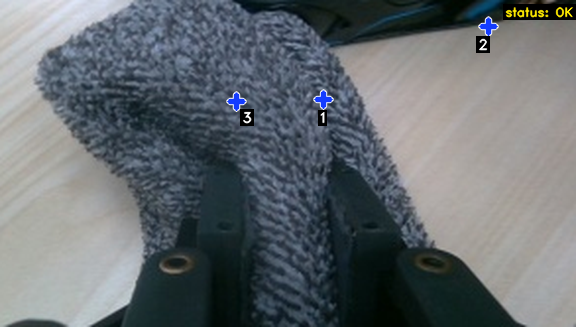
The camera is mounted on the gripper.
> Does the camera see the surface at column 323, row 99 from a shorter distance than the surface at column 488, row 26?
yes
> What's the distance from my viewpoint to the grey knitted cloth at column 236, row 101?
~8.1 cm
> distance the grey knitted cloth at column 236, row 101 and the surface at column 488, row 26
~11.3 cm
